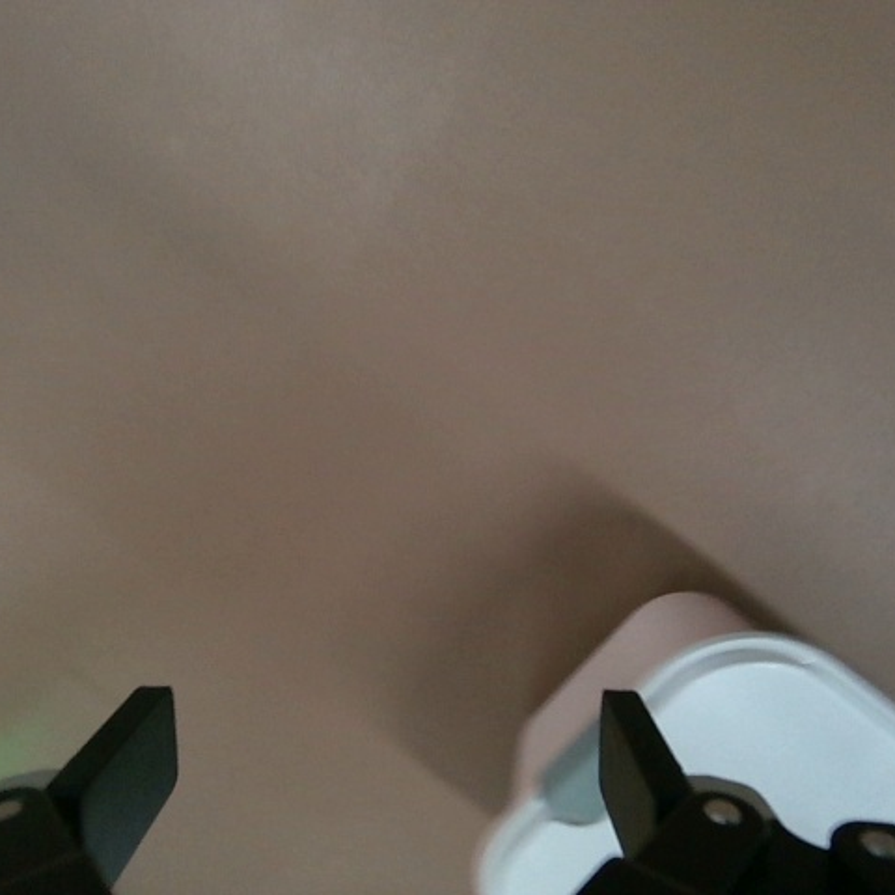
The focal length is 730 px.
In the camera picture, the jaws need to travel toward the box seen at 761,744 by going down.
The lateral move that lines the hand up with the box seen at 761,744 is 175 mm right.
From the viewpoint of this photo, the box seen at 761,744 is 359 mm away.
